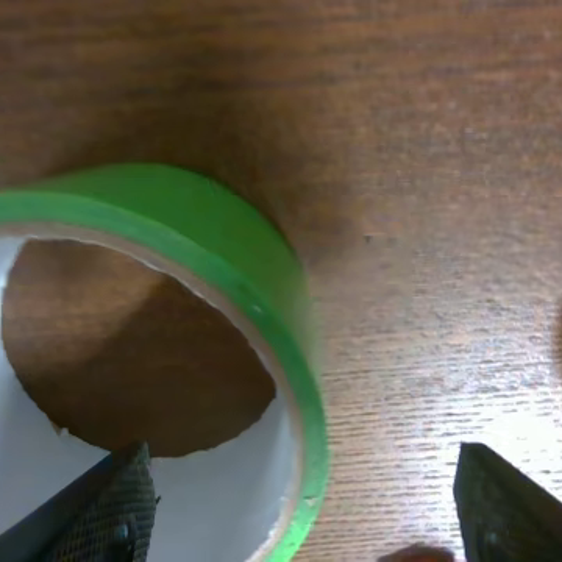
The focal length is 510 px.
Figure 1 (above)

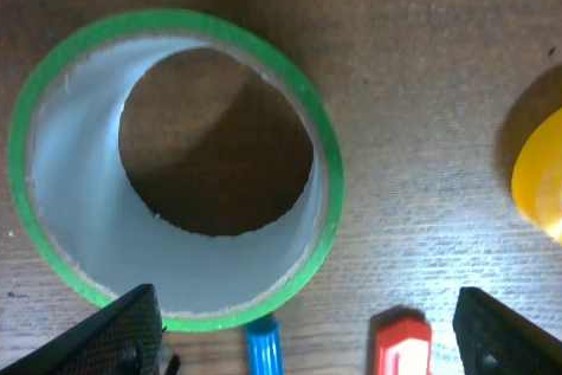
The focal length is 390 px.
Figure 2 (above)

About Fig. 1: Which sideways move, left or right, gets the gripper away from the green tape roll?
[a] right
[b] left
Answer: a
